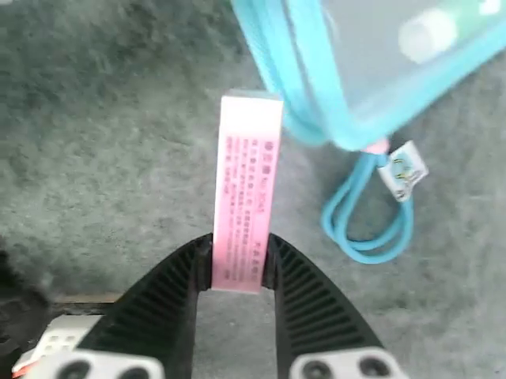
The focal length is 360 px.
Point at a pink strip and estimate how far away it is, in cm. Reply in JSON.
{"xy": [248, 174], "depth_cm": 11.0}
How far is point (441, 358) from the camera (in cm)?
27.7
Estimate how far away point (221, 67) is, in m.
0.201
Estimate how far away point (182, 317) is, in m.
0.093
